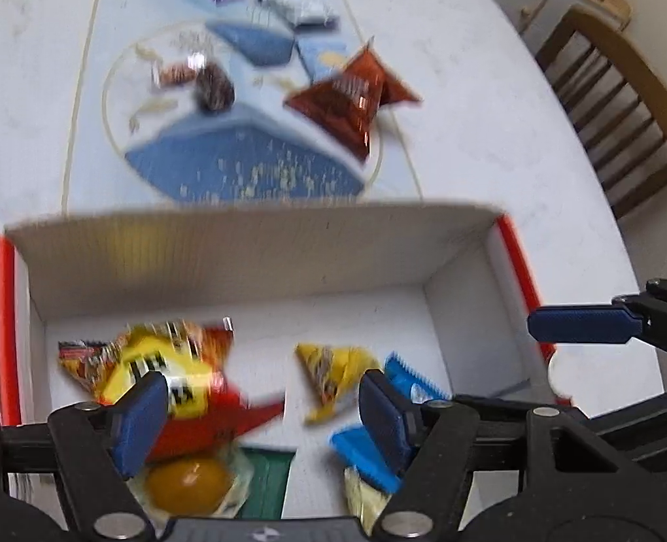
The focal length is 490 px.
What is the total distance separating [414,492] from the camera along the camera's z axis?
0.071 m

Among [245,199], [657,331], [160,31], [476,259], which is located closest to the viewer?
[657,331]

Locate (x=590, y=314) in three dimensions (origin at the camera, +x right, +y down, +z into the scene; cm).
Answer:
(12.2, 2.0, 20.8)

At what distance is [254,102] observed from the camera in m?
0.409

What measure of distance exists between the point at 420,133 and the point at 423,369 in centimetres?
24.0

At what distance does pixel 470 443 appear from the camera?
0.286 ft

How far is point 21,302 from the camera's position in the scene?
0.591ft

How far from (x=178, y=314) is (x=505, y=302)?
20.6 cm

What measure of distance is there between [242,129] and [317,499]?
289 millimetres

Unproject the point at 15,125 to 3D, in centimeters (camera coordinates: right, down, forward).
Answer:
(-24.6, -11.6, 31.3)

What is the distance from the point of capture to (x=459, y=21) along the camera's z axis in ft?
2.056

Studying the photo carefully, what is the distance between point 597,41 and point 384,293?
985 millimetres

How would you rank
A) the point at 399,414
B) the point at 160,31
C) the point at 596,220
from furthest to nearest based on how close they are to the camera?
the point at 596,220, the point at 160,31, the point at 399,414

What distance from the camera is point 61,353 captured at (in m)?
0.253

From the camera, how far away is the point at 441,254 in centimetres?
33.2

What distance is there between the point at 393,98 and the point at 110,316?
0.964ft

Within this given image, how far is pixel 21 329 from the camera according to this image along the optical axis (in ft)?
0.571

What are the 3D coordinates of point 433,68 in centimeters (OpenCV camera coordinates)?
(12.4, -23.7, 53.7)

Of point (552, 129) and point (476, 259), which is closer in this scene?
point (476, 259)

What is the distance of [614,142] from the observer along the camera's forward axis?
3.392 ft

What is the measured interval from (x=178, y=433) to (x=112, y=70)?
320 mm

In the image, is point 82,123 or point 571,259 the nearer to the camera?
point 82,123

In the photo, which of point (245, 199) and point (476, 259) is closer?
point (476, 259)
